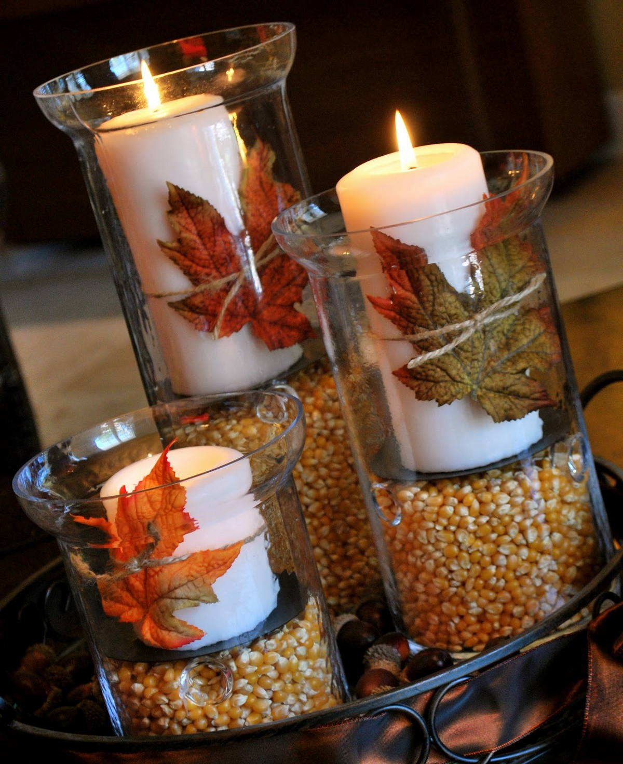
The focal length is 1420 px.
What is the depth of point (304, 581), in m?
0.671
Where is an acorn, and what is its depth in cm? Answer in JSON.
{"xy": [354, 646], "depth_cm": 72.2}
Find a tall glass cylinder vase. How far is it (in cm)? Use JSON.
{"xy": [218, 244], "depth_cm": 71.0}
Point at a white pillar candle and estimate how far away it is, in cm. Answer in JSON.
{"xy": [446, 249], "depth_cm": 63.3}
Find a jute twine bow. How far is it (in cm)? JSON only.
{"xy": [469, 324], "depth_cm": 64.0}
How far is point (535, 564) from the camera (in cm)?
67.9
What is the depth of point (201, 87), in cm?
70.2
